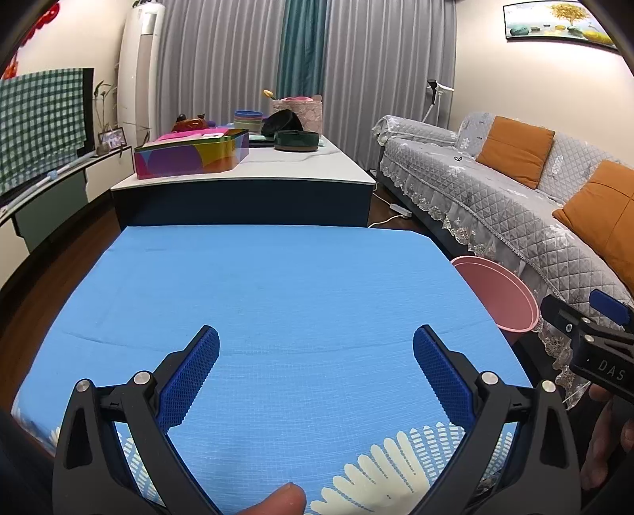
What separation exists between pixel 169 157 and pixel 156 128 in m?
1.947

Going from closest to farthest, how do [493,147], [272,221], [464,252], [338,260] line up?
[338,260], [272,221], [464,252], [493,147]

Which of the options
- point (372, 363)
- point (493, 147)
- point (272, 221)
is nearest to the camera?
point (372, 363)

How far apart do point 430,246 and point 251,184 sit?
0.379 meters

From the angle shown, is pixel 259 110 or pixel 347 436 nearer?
pixel 347 436

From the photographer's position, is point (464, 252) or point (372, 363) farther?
point (464, 252)

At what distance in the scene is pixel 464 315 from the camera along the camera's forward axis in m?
0.306

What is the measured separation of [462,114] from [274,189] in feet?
7.539

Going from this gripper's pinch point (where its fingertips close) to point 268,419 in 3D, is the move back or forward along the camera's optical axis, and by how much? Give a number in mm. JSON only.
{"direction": "forward", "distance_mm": 50}

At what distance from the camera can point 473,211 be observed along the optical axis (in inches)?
30.71

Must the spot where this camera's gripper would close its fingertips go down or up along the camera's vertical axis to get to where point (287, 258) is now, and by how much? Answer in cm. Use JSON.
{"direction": "up", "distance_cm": 3.5}

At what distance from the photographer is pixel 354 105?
1904 mm

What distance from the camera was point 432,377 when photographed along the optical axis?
0.085m

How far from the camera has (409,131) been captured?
5.205 feet

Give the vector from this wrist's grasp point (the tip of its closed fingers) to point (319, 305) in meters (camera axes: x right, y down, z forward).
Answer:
(0.003, 0.026, 0.180)

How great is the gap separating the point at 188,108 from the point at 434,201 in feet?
7.139

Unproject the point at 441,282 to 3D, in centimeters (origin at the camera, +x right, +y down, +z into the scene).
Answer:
(20.7, 4.0, 37.0)

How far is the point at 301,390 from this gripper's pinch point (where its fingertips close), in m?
0.123

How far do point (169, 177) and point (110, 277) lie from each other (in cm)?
24.0

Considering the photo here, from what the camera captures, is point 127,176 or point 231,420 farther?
point 127,176

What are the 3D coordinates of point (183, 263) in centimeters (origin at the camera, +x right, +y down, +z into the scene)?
(-21.9, 0.9, 35.5)

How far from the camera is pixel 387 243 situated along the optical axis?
46.1 cm

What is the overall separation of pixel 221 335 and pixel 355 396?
0.161 metres

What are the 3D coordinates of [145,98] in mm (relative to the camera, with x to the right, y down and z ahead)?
(-1377, -1283, 1260)

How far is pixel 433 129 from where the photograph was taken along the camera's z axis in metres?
1.598

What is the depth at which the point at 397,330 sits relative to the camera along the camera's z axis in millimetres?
283

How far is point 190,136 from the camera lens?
1.393 ft
